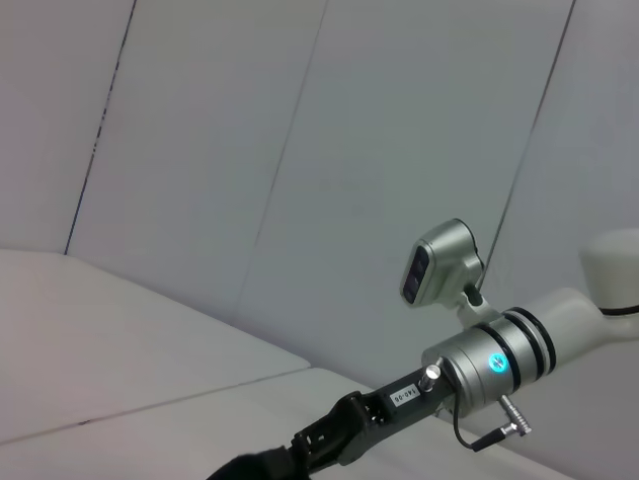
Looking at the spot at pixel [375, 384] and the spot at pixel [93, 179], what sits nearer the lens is the spot at pixel [375, 384].
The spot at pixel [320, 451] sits 0.427 meters from the camera.
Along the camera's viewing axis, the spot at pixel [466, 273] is 0.541 meters out.
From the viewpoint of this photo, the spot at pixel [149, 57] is 1.062 meters away.
